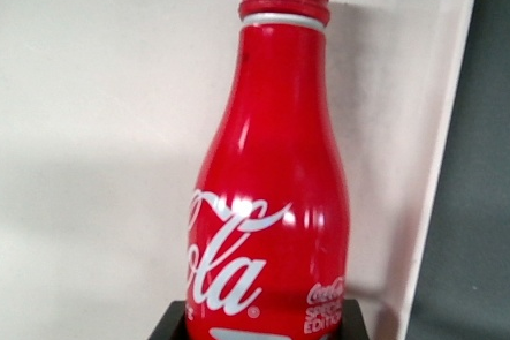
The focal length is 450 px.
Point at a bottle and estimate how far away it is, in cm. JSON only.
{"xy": [267, 227], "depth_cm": 11.8}
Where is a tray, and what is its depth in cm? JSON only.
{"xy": [63, 123], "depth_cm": 19.1}
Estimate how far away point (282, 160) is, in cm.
12.0
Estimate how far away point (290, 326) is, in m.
0.12
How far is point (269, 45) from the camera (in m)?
0.12
